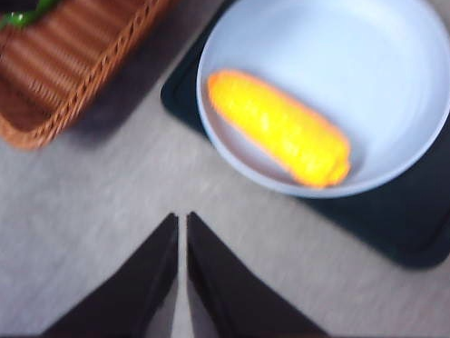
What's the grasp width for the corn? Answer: I'd estimate 0.047 metres.
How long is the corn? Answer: 0.133 metres.
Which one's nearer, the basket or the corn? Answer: The corn is nearer.
